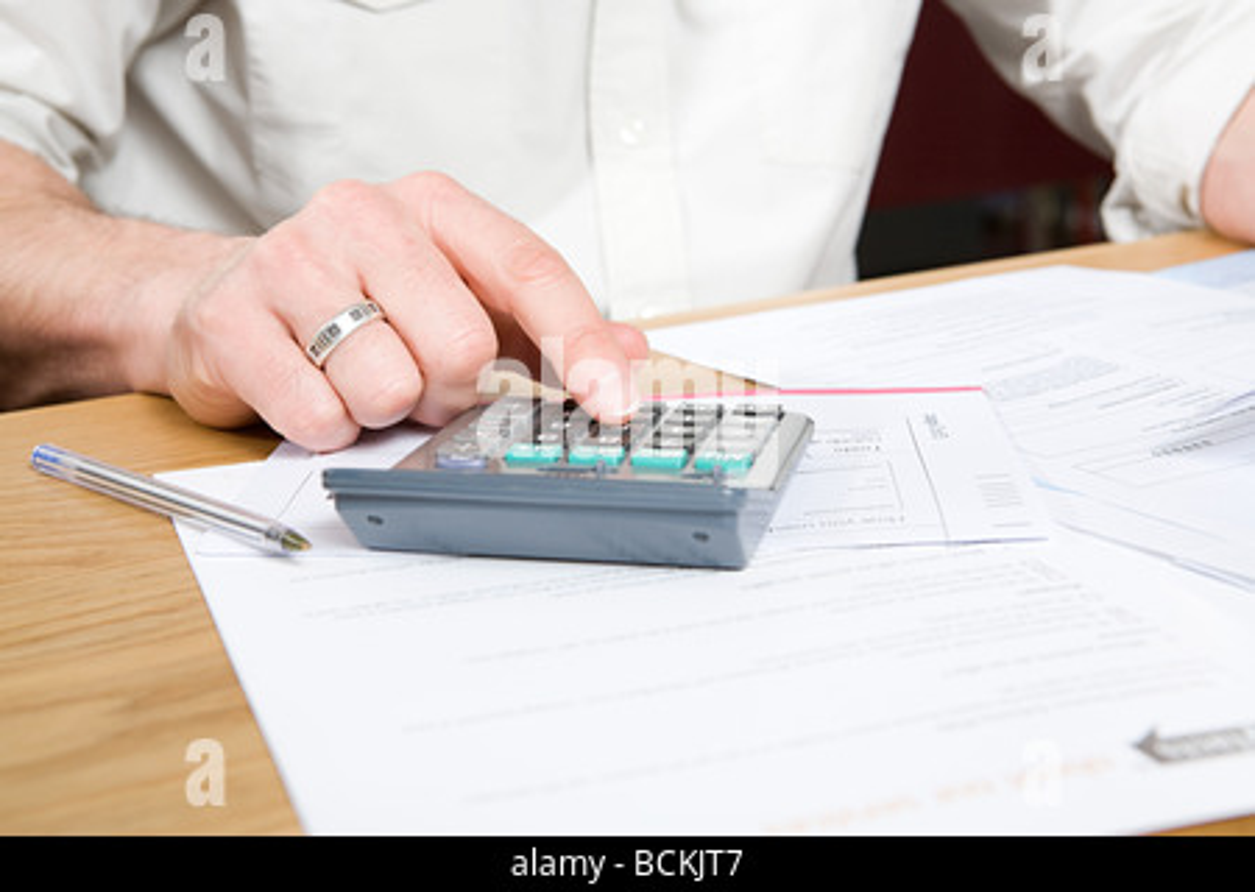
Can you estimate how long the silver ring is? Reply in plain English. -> Estimated 2.4 cm.
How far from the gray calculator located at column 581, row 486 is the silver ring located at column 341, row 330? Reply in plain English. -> 11.0 cm
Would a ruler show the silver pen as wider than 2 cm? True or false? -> False.
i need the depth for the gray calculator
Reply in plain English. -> Roughly 45.6 cm.
